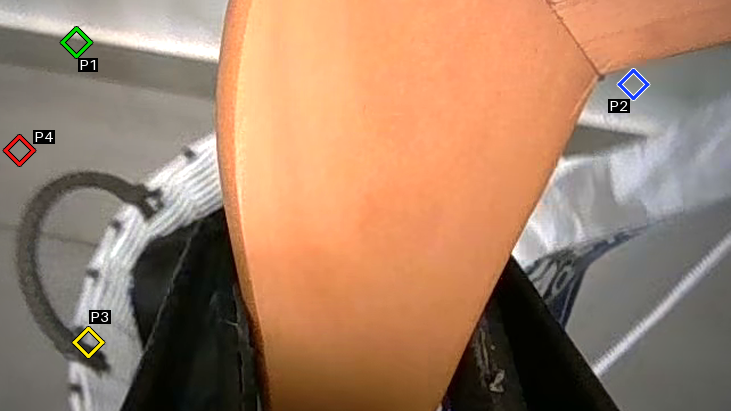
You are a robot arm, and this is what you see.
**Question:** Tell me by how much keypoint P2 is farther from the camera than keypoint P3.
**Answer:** roughly 35 cm

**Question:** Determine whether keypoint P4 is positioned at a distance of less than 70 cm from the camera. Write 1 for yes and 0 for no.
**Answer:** 0

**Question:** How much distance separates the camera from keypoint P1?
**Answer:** roughly 90 cm

